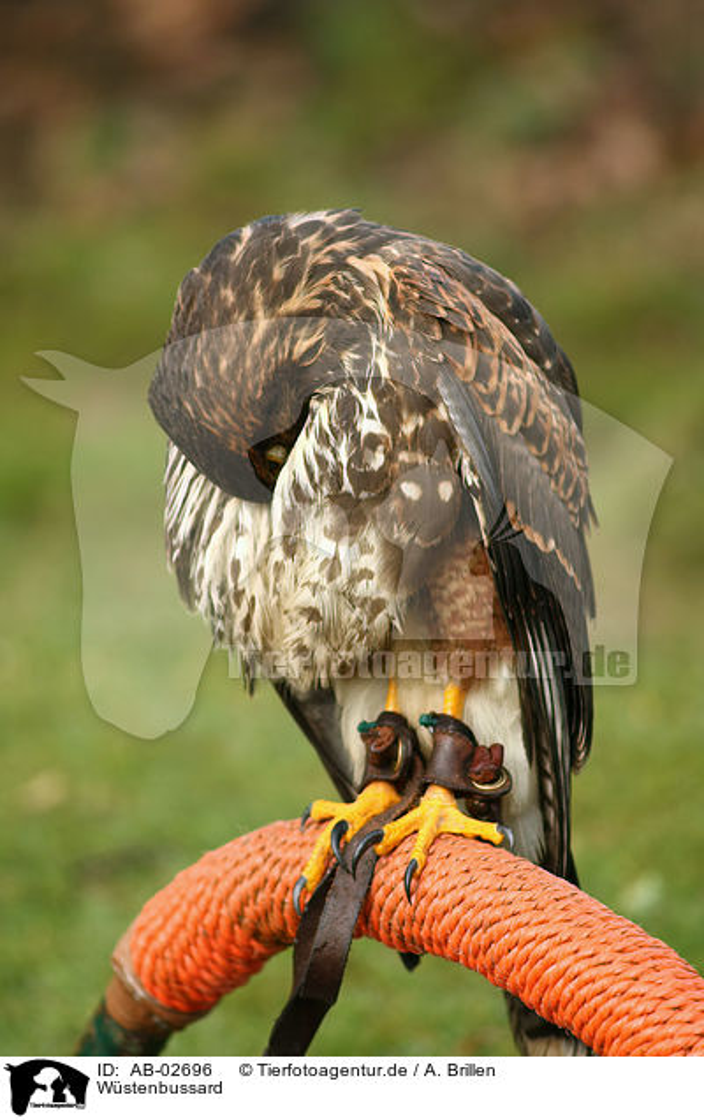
The hawk at x=389, y=527 has a width of 206 millimetres.
